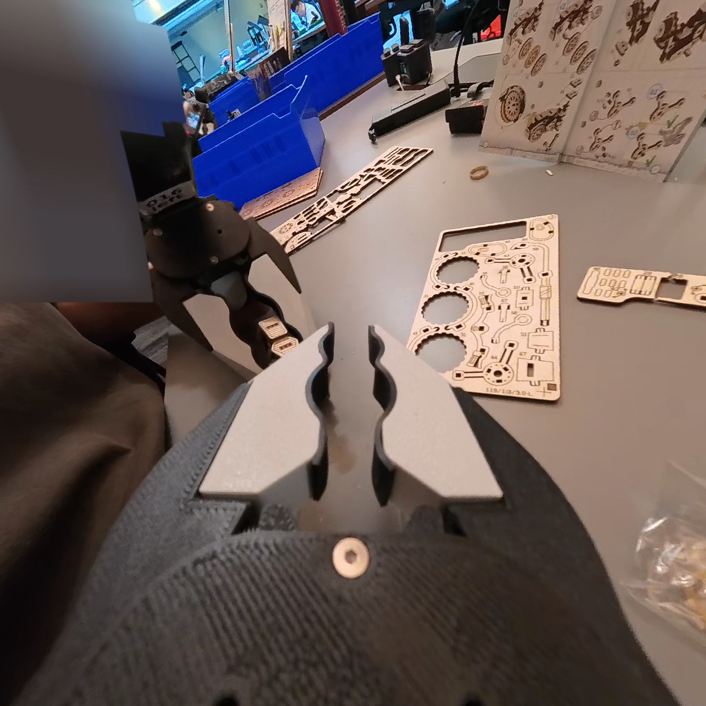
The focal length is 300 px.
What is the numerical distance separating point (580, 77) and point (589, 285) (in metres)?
0.188

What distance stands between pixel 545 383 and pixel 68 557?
275mm

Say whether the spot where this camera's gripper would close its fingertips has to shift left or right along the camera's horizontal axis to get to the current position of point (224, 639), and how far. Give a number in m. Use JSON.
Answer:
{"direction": "left", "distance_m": 0.018}

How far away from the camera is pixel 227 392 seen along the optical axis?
10.47 inches

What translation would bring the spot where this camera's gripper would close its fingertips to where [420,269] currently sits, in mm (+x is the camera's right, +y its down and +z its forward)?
(60, -60, 110)

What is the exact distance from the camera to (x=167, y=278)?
21.0cm

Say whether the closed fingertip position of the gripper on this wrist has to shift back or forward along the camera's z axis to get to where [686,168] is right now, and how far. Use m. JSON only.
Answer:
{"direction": "forward", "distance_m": 0.059}

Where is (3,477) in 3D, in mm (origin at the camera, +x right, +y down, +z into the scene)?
(-195, 69, 165)

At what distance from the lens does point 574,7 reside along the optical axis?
22.1 centimetres

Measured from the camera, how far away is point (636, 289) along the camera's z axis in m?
0.171

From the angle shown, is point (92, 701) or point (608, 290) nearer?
point (92, 701)

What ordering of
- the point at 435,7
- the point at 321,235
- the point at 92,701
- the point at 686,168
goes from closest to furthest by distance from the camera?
the point at 92,701 → the point at 686,168 → the point at 321,235 → the point at 435,7

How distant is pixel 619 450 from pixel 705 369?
0.058m

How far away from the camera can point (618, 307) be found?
17.2 centimetres

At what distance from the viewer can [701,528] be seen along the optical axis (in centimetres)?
11.0

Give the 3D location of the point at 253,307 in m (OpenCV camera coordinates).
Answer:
(-0.092, -0.042, 0.275)

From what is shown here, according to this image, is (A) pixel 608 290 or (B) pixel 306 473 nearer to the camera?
(B) pixel 306 473

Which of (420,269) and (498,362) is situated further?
(420,269)

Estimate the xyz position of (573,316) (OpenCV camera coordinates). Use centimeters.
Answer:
(13.4, -2.2, 18.0)

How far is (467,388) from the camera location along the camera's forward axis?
176mm

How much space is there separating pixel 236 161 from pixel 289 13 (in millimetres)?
840

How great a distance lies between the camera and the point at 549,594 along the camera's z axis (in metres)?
0.046

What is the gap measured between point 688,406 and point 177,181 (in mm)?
291

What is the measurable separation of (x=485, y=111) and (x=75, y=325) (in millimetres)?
540

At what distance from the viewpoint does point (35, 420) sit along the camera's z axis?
0.204m

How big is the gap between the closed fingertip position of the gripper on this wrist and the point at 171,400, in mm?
235

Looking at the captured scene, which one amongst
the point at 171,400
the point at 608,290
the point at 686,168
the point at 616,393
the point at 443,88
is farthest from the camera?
the point at 443,88
